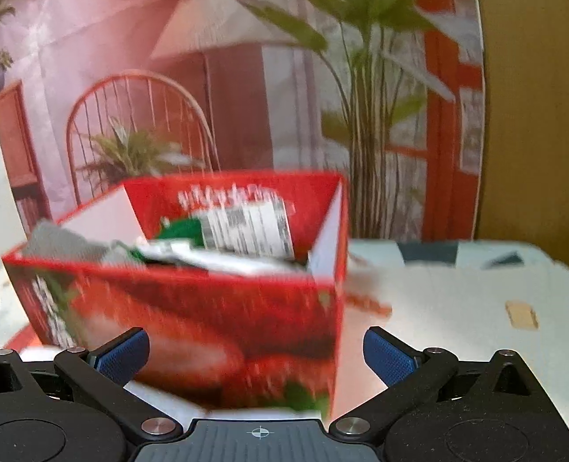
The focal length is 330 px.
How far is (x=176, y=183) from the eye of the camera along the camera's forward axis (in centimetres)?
41.9

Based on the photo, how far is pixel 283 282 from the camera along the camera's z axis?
6.92 inches

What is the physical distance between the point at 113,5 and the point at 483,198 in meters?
0.850

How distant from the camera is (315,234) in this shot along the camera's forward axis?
410 mm

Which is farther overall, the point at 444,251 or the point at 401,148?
the point at 401,148

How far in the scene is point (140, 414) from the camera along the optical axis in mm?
56

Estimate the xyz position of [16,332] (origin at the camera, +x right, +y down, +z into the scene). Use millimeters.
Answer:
(-357, 133, 319)

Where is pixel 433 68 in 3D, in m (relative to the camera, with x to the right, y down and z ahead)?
(0.263, -0.282, 0.482)

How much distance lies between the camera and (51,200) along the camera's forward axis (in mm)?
775

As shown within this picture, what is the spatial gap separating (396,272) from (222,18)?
1.719 ft

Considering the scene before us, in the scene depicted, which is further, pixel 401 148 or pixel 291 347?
pixel 401 148

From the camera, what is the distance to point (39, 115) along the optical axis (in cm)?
66.4

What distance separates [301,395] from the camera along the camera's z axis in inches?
8.37

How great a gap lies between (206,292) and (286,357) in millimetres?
66

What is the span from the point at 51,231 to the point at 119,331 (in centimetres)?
13.3

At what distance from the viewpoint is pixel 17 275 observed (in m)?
0.234

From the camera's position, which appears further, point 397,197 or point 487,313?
point 397,197

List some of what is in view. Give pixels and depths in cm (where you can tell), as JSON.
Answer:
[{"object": "white plastic bag", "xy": [228, 258]}, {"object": "white barcode label", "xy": [248, 227], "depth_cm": 42.2}]
